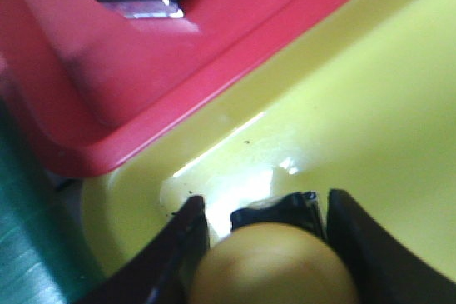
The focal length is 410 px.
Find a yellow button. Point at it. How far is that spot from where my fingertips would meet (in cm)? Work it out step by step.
Where the fingertips would meet: pixel (273, 226), depth ≈ 11.7 cm
Yellow button: pixel (275, 277), depth ≈ 8.3 cm
Ahead = object depth − fingertip depth = 8.3 − 11.7 = -3.4 cm
Right of the fingertips ≈ -0.1 cm
Down from the fingertips ≈ 0.1 cm
Straight-line distance = √(ahead² + right² + down²) = √((-3.4)² + (-0.1)² + 0.1²) = 3.4 cm
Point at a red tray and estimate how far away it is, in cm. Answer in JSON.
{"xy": [250, 16], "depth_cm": 20.8}
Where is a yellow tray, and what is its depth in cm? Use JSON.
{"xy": [416, 131], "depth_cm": 19.2}
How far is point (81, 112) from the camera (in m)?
0.214
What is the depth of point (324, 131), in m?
0.199
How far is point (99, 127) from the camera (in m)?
0.213
